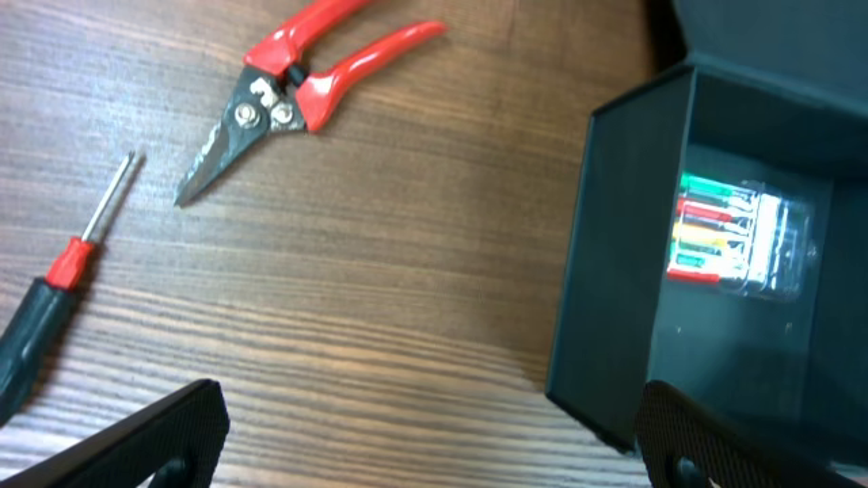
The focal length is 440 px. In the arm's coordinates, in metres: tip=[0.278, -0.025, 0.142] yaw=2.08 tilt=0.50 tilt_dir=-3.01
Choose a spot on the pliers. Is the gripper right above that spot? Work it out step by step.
Pliers: pixel (285, 99)
Spot straight below the gripper: (378, 305)
Gap right in the image ≈ -0.050 m
Gap up in the image ≈ 0.109 m
Image right, in the arm's axes = (cos(yaw), sin(yaw)) = (cos(2.08), sin(2.08)) = (-0.487, 0.873)
Image up, in the arm's axes = (-sin(yaw), cos(yaw)) = (-0.873, -0.487)
Move = gap right * image right + gap up * image up = -0.050 * (-0.487, 0.873) + 0.109 * (-0.873, -0.487) = (-0.071, -0.097) m
New position = tip + move = (0.278, -0.025) + (-0.071, -0.097) = (0.207, -0.122) m
Distance to move = sqrt((-0.071)^2 + (-0.097)^2) = 0.120 m
Lined up (within 0.02 m)? 0.120 >= 0.02, so no
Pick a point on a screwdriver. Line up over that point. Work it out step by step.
Screwdriver: pixel (44, 313)
Spot straight below the gripper: (378, 305)
Gap right in the image ≈ -0.158 m
Gap up in the image ≈ 0.001 m
Image right, in the arm's axes = (cos(yaw), sin(yaw)) = (cos(2.08), sin(2.08)) = (-0.487, 0.873)
Image up, in the arm's axes = (-sin(yaw), cos(yaw)) = (-0.873, -0.487)
Move = gap right * image right + gap up * image up = -0.158 * (-0.487, 0.873) + 0.001 * (-0.873, -0.487) = (0.076, -0.138) m
New position = tip + move = (0.278, -0.025) + (0.076, -0.138) = (0.354, -0.163) m
Distance to move = sqrt(0.076^2 + (-0.138)^2) = 0.158 m
Lined up to begin with (within 0.02 m)? 0.158 >= 0.02, so no
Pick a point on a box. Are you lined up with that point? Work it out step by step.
Box: pixel (752, 115)
Spot straight below the gripper: (378, 305)
Gap right in the image ≈ 0.195 m
Gap up in the image ≈ 0.105 m
Image right, in the arm's axes = (cos(yaw), sin(yaw)) = (cos(2.08), sin(2.08)) = (-0.487, 0.873)
Image up, in the arm's axes = (-sin(yaw), cos(yaw)) = (-0.873, -0.487)
Move = gap right * image right + gap up * image up = 0.195 * (-0.487, 0.873) + 0.105 * (-0.873, -0.487) = (-0.187, 0.119) m
New position = tip + move = (0.278, -0.025) + (-0.187, 0.119) = (0.091, 0.094) m
Distance to move = sqrt((-0.187)^2 + 0.119^2) = 0.222 m
Lined up (within 0.02 m)? 0.222 >= 0.02, so no
